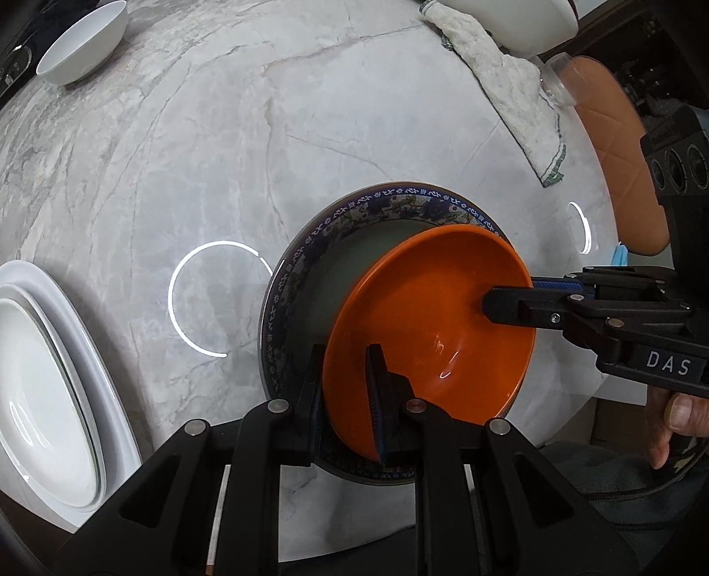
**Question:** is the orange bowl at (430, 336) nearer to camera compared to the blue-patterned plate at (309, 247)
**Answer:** No

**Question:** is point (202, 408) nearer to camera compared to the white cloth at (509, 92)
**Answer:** Yes

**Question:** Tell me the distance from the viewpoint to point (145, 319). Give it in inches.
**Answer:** Around 5.0in

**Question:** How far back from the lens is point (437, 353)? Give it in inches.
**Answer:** Around 5.6in

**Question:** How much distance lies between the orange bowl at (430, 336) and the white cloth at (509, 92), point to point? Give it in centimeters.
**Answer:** Around 28.0cm

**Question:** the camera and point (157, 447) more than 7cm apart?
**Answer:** Yes

